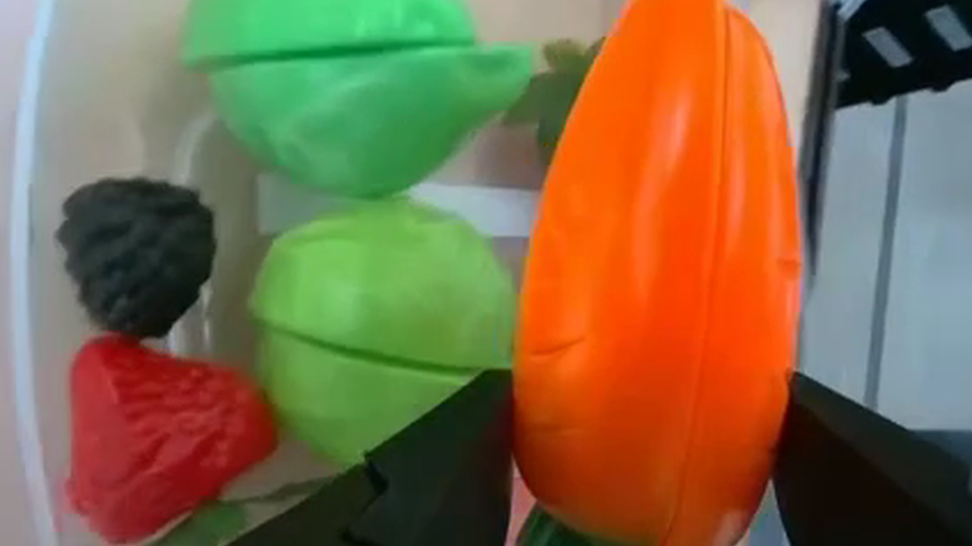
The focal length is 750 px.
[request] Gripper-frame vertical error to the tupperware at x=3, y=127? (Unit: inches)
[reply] Move 1.3 inches up.
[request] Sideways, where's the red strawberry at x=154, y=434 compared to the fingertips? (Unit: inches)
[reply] Roughly 3.0 inches left.
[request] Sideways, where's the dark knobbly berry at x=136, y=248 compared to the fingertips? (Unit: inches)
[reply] Roughly 3.2 inches left.
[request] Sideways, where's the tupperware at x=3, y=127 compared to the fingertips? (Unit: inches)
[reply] Roughly 4.6 inches left.
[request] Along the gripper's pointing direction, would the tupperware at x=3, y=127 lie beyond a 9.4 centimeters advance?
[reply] Nope
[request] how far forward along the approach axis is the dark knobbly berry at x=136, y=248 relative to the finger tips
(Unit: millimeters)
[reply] 18 millimeters in the pointing direction.
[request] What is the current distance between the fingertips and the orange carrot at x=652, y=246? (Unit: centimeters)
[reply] Estimated at 3.3 centimeters.
